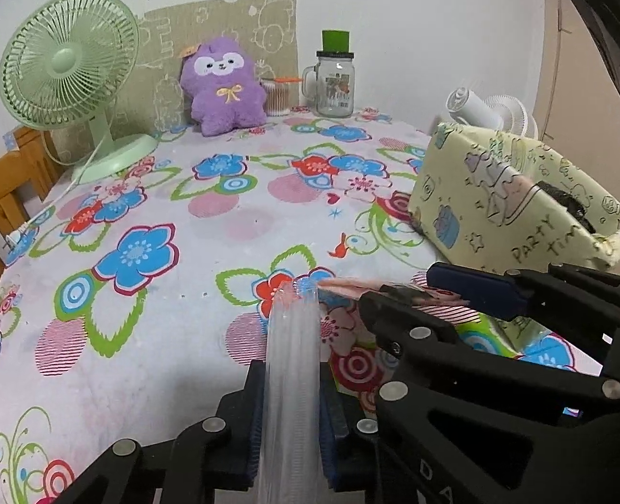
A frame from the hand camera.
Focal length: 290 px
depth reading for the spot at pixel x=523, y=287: 101 millimeters
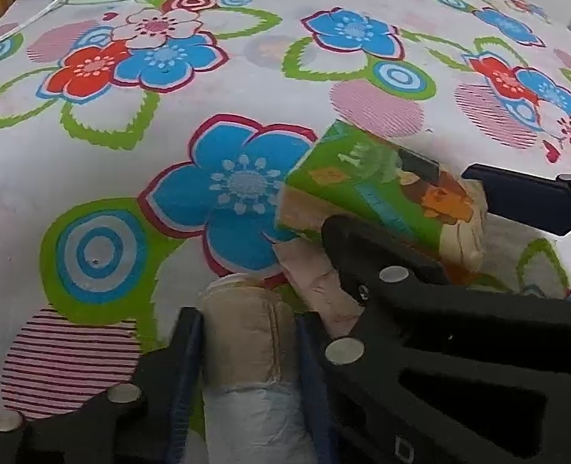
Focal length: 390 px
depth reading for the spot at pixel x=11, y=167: 161 millimeters
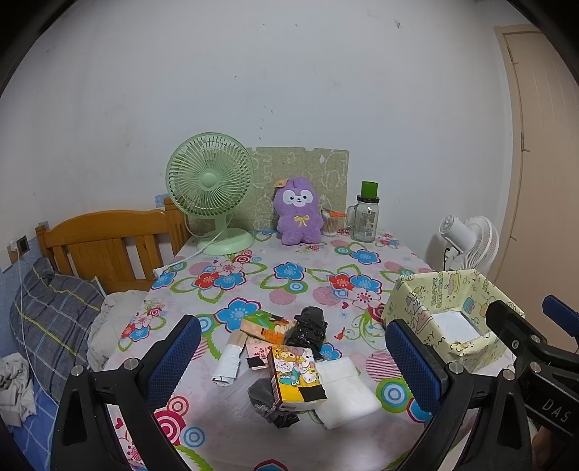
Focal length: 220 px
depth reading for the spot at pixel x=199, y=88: 539 millimeters
